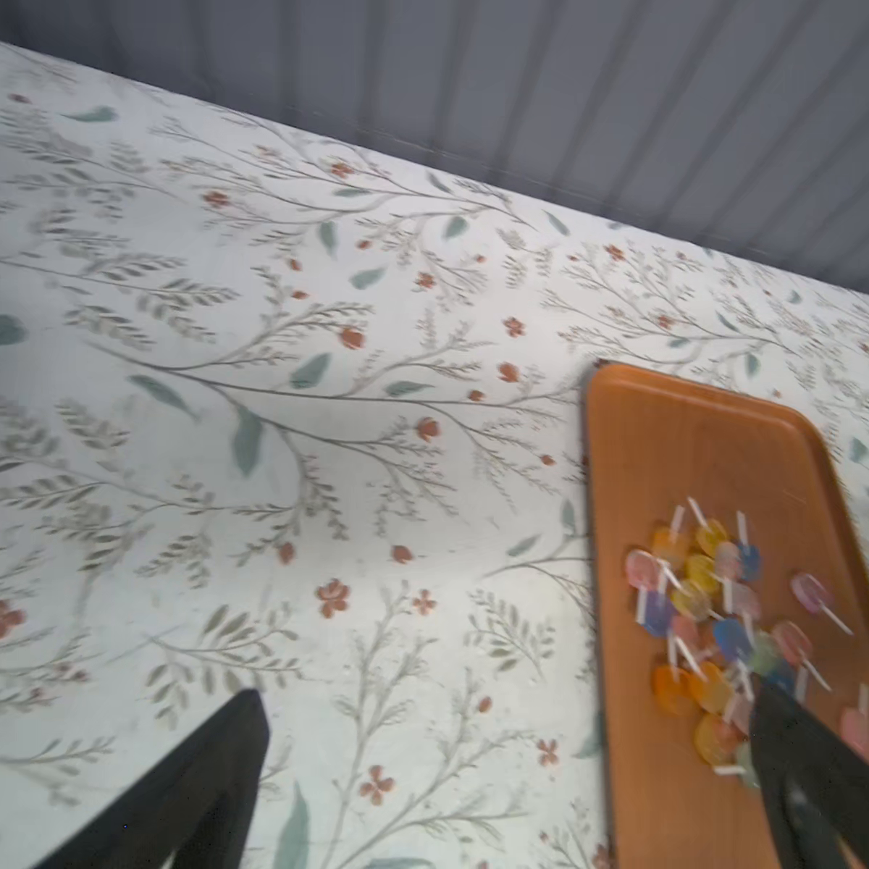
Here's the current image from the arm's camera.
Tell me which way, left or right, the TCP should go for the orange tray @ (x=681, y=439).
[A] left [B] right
[B] right
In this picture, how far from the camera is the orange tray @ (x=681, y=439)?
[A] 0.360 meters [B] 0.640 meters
[A] 0.360 meters
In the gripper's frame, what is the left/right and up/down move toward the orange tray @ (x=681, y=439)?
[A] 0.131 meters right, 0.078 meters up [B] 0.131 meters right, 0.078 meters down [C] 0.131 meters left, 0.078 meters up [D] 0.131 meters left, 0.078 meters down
[B] 0.131 meters right, 0.078 meters down
